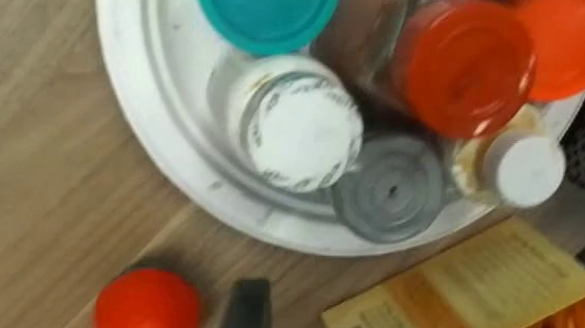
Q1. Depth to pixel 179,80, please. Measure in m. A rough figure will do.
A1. around 0.32 meters

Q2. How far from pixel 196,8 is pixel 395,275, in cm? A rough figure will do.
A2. around 16 centimeters

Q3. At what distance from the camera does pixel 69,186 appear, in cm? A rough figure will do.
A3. around 33 centimeters

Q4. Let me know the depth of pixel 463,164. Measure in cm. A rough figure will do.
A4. around 28 centimeters

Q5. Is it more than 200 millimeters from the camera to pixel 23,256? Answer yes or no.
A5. yes

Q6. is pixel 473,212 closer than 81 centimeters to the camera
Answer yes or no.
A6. yes

